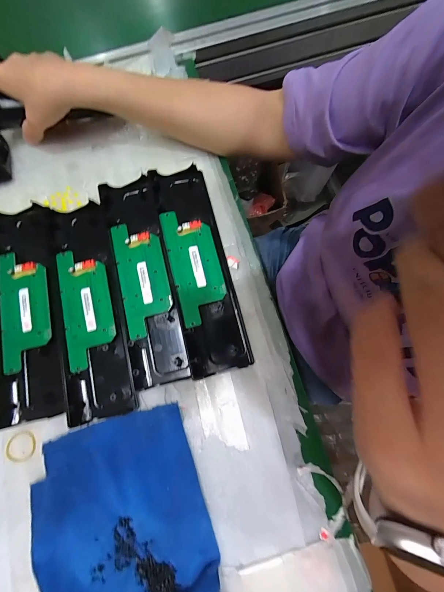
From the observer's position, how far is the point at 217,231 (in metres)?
0.32

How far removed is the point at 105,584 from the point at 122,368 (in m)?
0.19

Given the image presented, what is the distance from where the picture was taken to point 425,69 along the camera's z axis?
0.19m

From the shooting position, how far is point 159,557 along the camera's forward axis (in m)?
0.24

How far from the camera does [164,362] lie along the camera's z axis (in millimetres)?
284

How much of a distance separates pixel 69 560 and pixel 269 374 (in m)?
0.26

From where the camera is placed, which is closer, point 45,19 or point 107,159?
point 107,159

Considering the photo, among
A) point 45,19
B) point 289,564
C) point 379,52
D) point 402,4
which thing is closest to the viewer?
point 379,52

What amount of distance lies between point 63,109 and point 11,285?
0.21 meters

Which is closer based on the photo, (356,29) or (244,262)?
(244,262)

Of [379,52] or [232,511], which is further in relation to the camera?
[232,511]

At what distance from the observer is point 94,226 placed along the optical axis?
32.3 cm

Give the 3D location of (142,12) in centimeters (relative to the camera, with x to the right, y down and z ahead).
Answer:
(-25.7, -91.1, 83.0)

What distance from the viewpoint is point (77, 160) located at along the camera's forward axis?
0.35 m

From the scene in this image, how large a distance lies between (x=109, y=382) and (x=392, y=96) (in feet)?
1.22

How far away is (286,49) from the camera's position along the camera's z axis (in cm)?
42.1

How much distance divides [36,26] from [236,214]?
3.325ft

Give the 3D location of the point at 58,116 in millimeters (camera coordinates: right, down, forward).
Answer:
(-190, -209, 300)

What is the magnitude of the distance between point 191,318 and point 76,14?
1097 millimetres

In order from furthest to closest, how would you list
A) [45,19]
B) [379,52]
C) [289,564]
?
[45,19], [289,564], [379,52]

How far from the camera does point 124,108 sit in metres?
0.30

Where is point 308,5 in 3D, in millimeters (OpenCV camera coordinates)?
(130, -436, 387)

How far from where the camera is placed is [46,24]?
77.5 centimetres
